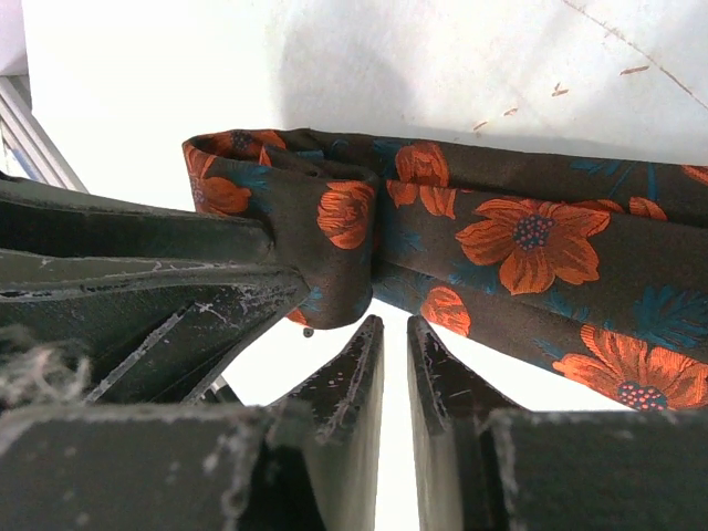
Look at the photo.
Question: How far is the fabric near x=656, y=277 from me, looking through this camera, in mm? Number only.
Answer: 119

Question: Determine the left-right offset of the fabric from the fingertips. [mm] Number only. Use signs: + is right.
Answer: 67

